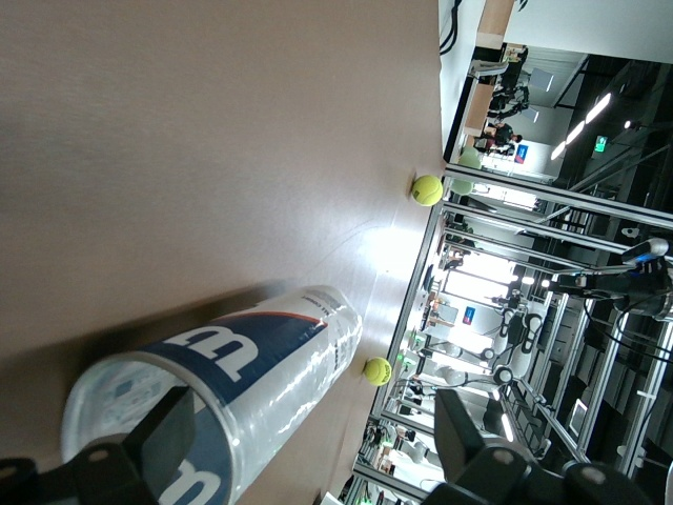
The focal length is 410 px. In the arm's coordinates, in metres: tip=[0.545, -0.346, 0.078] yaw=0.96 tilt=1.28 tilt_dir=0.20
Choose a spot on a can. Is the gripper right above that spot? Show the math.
Can: pixel (216, 403)
Spot straight below the gripper: (254, 388)
Gap right in the picture ≈ -0.016 m
Gap up in the picture ≈ 0.017 m, ignoring height (the point only appears below the landing spot because of the viewpoint)
Picture right, in the arm's axes = (cos(yaw), sin(yaw)) = (cos(0.96), sin(0.96)) = (0.574, 0.819)
Picture up, in the arm's axes = (-sin(yaw), cos(yaw)) = (-0.819, 0.574)
Move = gap right × picture right + gap up × picture up = -0.016 × (0.574, 0.819) + 0.017 × (-0.819, 0.574) = (-0.023, -0.003) m
New position = tip + move = (0.545, -0.346) + (-0.023, -0.003) = (0.522, -0.349) m
Distance to move = √((-0.023)² + (-0.003)²) = 0.023 m
Lined up (within 0.02 m)? 0.023 ≥ 0.02, so no
